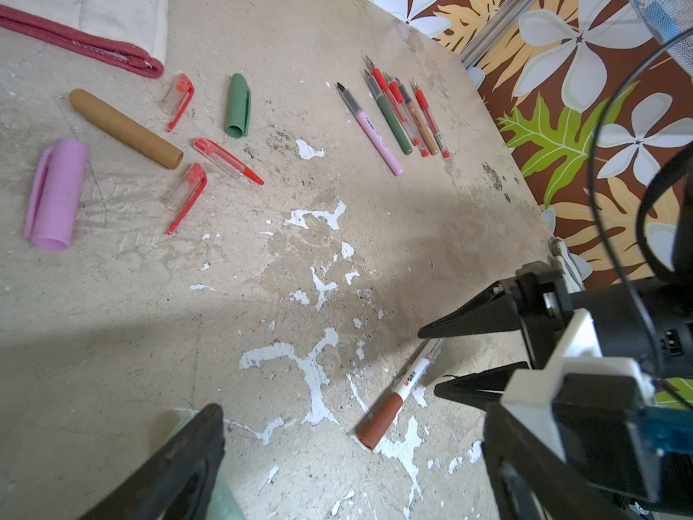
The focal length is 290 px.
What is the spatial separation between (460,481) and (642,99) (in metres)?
0.687

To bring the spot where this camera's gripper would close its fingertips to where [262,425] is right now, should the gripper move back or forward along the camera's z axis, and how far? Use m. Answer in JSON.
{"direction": "forward", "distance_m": 0.073}

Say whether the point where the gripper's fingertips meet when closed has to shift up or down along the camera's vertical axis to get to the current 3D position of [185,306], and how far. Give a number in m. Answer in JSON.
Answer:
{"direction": "up", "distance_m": 0.025}

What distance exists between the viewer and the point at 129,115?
19.3 cm

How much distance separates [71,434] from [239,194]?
0.150m

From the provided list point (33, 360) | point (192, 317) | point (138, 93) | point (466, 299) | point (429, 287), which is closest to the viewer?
point (33, 360)

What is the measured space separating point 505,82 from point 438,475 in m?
0.796

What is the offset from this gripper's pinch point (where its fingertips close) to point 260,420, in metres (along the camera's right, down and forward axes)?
(-0.052, 0.036, 0.073)

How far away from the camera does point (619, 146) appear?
21.35 inches

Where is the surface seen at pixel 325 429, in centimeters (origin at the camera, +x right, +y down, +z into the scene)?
(-1.3, 10.1, 18.7)

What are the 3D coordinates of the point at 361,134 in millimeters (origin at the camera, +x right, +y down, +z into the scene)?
(19, -135, 334)

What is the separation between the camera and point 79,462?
4.97 inches

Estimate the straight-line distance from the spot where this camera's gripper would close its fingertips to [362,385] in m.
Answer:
0.124

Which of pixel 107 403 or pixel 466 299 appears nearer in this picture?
pixel 107 403

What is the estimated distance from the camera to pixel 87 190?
6.48 inches

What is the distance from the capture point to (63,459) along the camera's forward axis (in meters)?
0.124

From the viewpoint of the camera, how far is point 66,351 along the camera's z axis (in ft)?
0.448

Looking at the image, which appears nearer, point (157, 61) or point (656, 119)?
point (157, 61)

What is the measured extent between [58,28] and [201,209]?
127 millimetres

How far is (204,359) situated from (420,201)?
27.7 centimetres

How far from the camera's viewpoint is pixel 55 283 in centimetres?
14.3

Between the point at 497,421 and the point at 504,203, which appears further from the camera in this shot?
the point at 504,203

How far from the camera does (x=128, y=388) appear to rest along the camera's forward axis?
0.472 feet

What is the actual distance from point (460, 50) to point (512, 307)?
2.522 ft

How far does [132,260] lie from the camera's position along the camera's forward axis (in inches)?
6.45

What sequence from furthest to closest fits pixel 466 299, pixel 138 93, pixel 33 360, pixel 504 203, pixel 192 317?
1. pixel 504 203
2. pixel 466 299
3. pixel 138 93
4. pixel 192 317
5. pixel 33 360

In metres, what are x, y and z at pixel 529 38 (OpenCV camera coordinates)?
(0.417, -0.469, 0.642)
